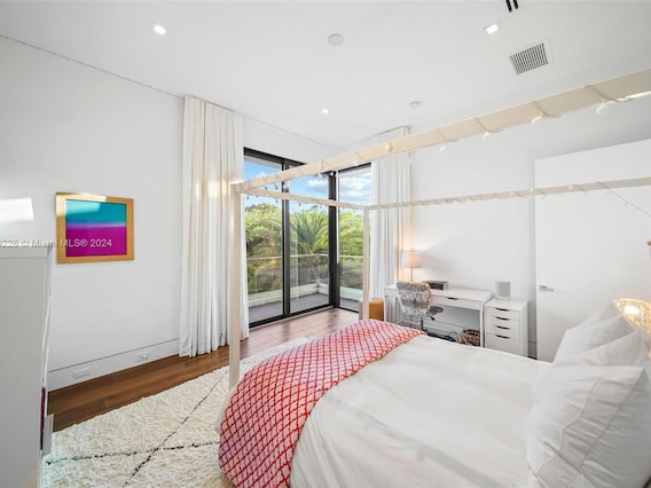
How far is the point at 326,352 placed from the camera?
1.71 m

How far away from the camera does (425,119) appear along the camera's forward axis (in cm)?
370

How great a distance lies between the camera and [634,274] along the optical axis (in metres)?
2.33

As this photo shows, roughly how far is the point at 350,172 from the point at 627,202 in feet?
11.8

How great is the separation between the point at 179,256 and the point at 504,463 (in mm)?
3347

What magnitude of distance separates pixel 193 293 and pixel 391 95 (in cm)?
326

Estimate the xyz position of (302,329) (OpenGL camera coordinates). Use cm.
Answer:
(-34, -126, -397)

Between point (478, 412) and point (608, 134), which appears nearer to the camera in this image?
point (478, 412)

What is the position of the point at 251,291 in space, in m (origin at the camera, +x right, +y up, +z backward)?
(-1.10, -0.72, -4.07)

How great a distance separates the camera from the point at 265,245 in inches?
165

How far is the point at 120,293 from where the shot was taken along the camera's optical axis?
9.30ft

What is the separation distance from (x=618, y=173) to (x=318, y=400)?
10.7ft

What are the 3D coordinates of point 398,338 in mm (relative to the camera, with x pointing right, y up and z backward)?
(528, -682, -1917)

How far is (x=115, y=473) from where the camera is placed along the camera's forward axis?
1.59m

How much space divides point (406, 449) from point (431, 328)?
3122 millimetres

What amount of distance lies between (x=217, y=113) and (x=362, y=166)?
2.45 meters

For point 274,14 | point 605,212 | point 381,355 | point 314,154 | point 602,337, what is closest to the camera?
point 602,337

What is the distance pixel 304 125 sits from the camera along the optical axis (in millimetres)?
3968

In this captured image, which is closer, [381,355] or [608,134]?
[381,355]

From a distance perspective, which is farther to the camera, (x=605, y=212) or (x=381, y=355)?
(x=605, y=212)

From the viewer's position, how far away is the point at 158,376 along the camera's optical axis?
2.71 m

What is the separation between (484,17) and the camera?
1.99m

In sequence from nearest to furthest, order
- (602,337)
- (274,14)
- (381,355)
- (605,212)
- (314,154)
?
(602,337)
(381,355)
(274,14)
(605,212)
(314,154)
